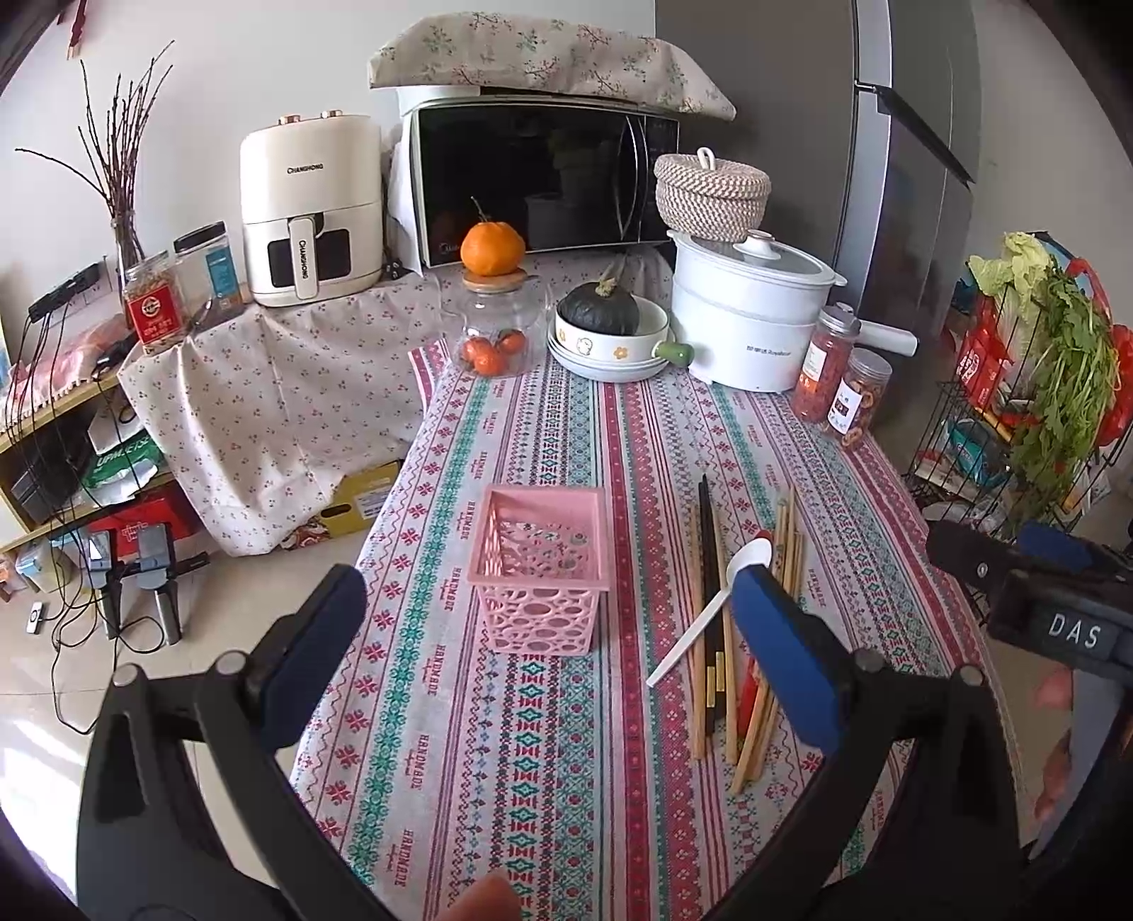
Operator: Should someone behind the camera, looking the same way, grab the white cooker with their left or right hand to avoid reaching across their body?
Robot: right
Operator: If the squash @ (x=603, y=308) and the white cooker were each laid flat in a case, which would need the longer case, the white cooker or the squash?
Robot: the white cooker
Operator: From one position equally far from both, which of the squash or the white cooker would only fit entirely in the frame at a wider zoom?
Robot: the white cooker
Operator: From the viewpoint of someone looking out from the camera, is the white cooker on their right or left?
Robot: right
